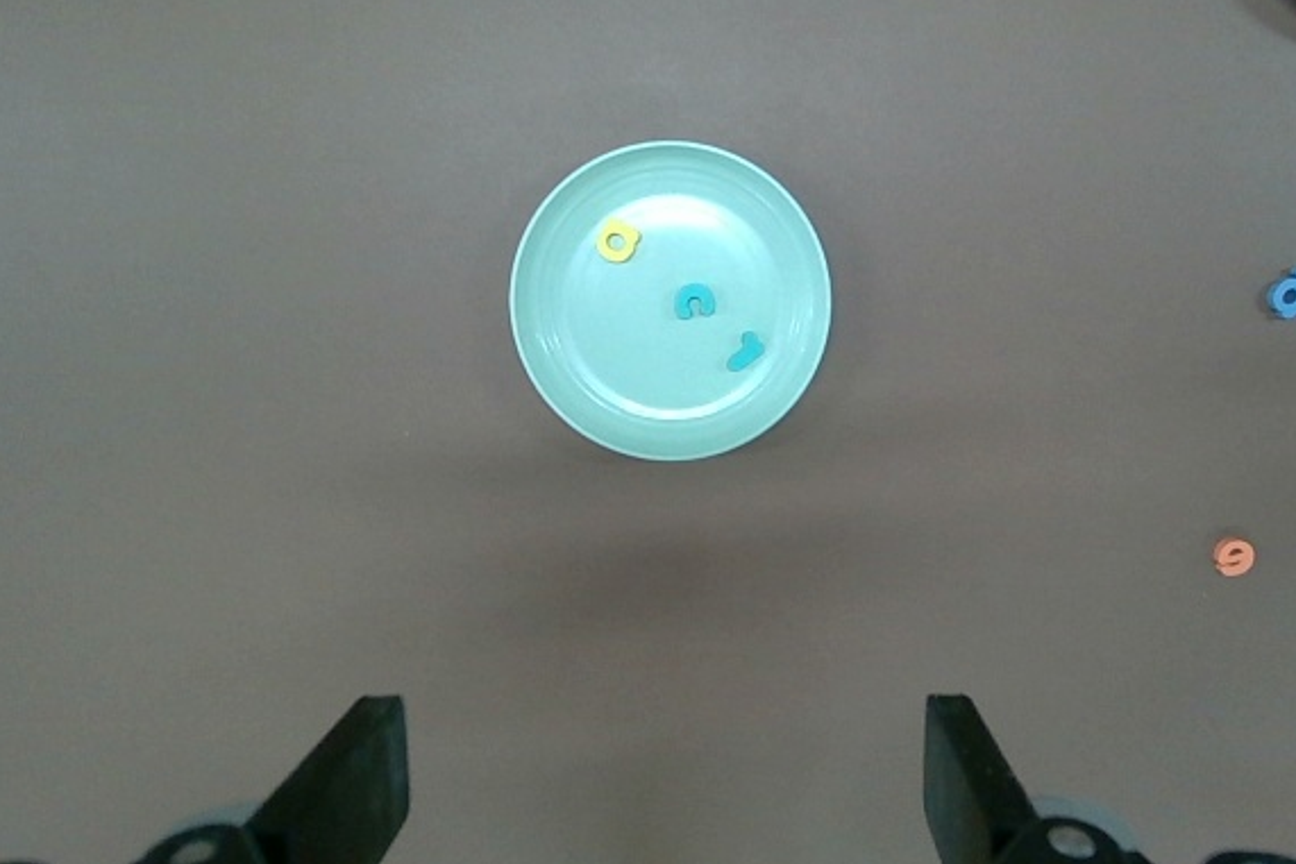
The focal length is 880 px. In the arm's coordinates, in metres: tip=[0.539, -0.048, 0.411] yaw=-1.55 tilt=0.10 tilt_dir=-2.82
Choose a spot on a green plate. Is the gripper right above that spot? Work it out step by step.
Green plate: pixel (654, 373)
Where the gripper would land: (689, 362)
Error right in the picture ~ -0.022 m
Error up in the picture ~ -0.006 m
Picture right, in the arm's axes = (cos(yaw), sin(yaw)) = (cos(-1.55), sin(-1.55)) = (0.021, -1.000)
Picture up, in the arm's axes = (-sin(yaw), cos(yaw)) = (1.000, 0.021)
Move = error right * picture right + error up * picture up = -0.022 * (0.021, -1.000) + (-0.006) * (1.000, 0.021) = (-0.006, 0.022) m
Goal = tip + move = (0.539, -0.048) + (-0.006, 0.022) = (0.533, -0.026) m
Length of the move = sqrt((-0.006)**2 + 0.022**2) = 0.023 m
Lined up (within 0.02 m)? 0.023 >= 0.02, so no
